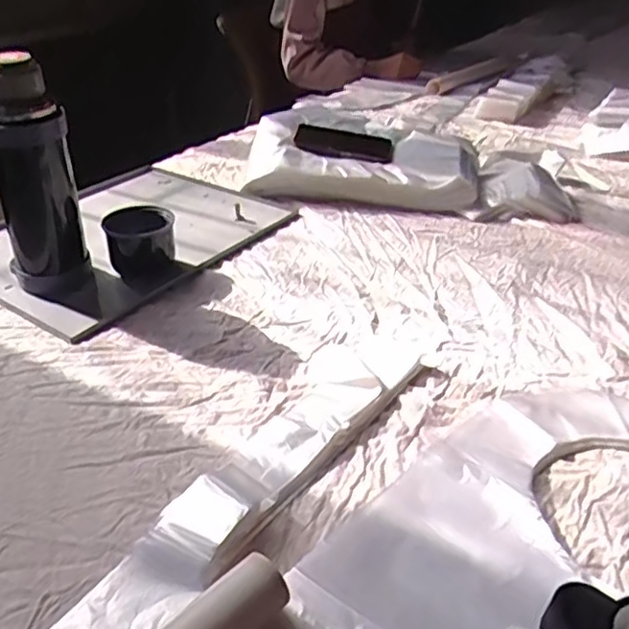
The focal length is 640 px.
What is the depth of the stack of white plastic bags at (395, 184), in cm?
108.8
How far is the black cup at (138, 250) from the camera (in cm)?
83.4
